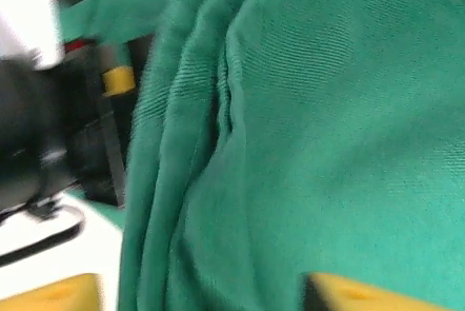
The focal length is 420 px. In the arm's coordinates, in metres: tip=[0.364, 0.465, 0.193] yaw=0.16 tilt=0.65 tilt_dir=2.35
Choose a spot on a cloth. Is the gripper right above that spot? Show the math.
Cloth: at (336, 116)
Going straight down, the gripper lands at: (306, 218)
Error right in the image ≈ 0.016 m
Error up in the image ≈ 0.054 m
Image right, in the arm's axes = (cos(yaw), sin(yaw)) = (cos(0.16), sin(0.16)) = (0.987, 0.159)
Image up, in the arm's axes = (-sin(yaw), cos(yaw)) = (-0.159, 0.987)
Move = error right × image right + error up × image up = 0.016 × (0.987, 0.159) + 0.054 × (-0.159, 0.987) = (0.007, 0.056) m
New position = tip + move = (0.364, 0.465) + (0.007, 0.056) = (0.371, 0.521) m
Distance to move = √(0.007² + 0.056²) = 0.056 m
Lined up (within 0.02 m)? 0.056 ≥ 0.02, so no
